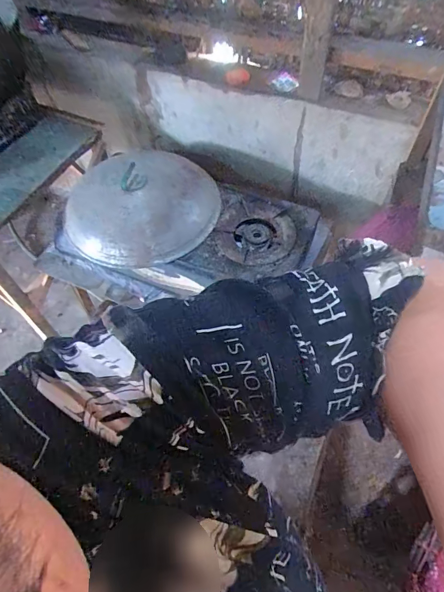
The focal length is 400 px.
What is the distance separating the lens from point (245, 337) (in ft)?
0.672

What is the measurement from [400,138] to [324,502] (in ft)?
2.931

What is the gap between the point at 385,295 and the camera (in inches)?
8.76

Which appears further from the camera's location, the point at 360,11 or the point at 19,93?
the point at 19,93

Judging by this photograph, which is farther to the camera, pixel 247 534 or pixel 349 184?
pixel 349 184

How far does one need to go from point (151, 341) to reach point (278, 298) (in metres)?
0.077

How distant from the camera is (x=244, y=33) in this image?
1075 mm

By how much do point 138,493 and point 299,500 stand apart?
1.616ft

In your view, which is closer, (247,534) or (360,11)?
(247,534)

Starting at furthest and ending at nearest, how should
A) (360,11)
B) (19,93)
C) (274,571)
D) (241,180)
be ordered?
1. (241,180)
2. (19,93)
3. (360,11)
4. (274,571)

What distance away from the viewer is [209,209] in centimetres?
109.5

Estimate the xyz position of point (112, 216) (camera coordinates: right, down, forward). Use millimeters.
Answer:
(-309, -223, 1118)

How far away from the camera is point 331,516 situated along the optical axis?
58.4cm

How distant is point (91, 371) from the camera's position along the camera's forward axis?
0.191 meters

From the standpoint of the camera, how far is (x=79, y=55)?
1214mm

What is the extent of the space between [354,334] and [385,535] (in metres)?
0.487

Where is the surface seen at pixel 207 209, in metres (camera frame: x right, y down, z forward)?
(-0.041, -0.239, 1.094)

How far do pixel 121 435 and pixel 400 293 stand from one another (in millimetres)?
163

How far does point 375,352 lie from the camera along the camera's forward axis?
21.8 cm

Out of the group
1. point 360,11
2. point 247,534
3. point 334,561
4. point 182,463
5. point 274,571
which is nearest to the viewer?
point 182,463

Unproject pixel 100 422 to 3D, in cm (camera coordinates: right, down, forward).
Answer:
(-5.5, 5.7, 18.0)

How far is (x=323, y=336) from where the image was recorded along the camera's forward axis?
0.718ft

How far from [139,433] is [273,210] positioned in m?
1.039
